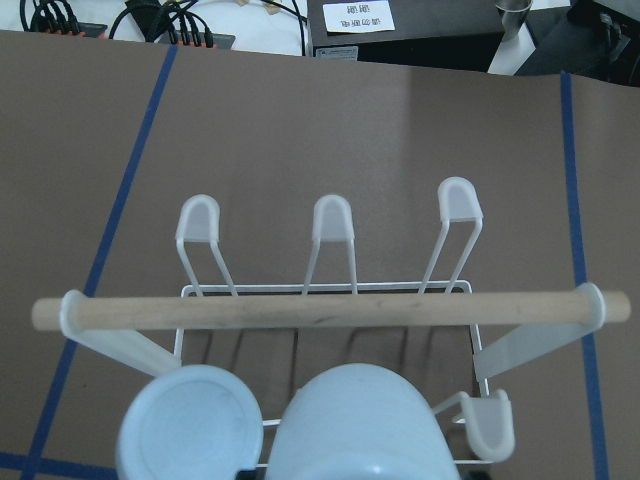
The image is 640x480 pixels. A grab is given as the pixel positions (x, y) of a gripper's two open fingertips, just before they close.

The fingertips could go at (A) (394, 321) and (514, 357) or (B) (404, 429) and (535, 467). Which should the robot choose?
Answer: B

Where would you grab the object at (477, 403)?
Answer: [[427, 431], [517, 420]]

